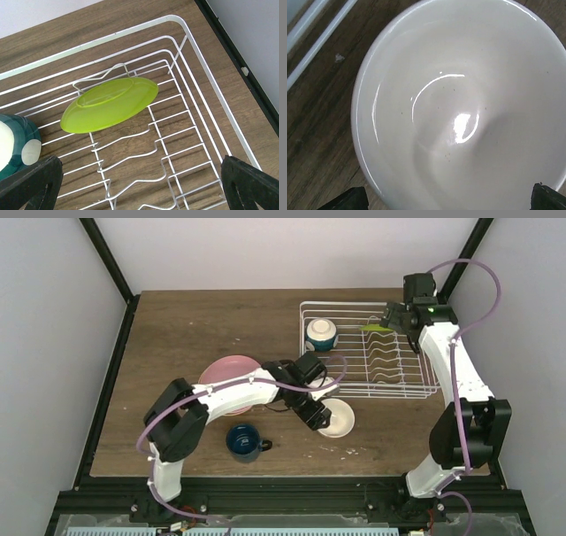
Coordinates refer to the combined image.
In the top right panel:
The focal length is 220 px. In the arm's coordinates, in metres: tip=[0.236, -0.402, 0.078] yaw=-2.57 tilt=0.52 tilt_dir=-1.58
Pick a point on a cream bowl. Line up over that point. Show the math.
Cream bowl: pixel (465, 113)
Spot straight below the gripper: (429, 175)
Error right in the picture ≈ 0.031 m
Error up in the picture ≈ 0.039 m
Picture right, in the arm's axes = (cos(yaw), sin(yaw)) = (cos(-2.57), sin(-2.57)) = (-0.841, -0.541)
Picture up, in the arm's axes = (-sin(yaw), cos(yaw)) = (0.541, -0.841)
Move = error right × picture right + error up × picture up = 0.031 × (-0.841, -0.541) + 0.039 × (0.541, -0.841) = (-0.005, -0.050) m
Target = tip + move = (0.236, -0.402) + (-0.005, -0.050) = (0.231, -0.452) m
Length of the move = √((-0.005)² + (-0.050)²) = 0.050 m
Lined up before moving (within 0.02 m)? 0.050 ≥ 0.02, so no
